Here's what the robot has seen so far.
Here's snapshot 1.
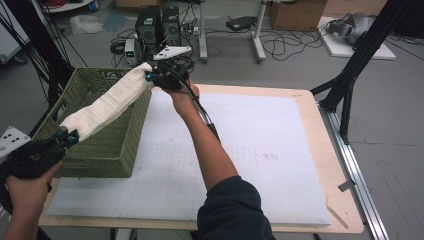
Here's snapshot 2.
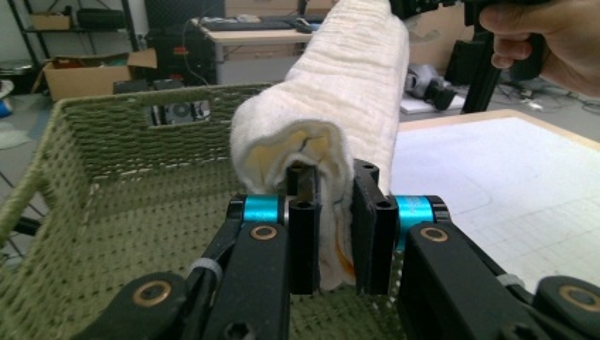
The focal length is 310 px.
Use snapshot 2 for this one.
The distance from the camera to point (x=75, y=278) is 0.29 m.
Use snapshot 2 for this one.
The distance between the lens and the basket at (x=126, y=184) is 0.41 m.
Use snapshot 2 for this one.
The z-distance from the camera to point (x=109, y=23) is 2.41 m.
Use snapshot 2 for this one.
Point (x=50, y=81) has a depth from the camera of 2.04 m.
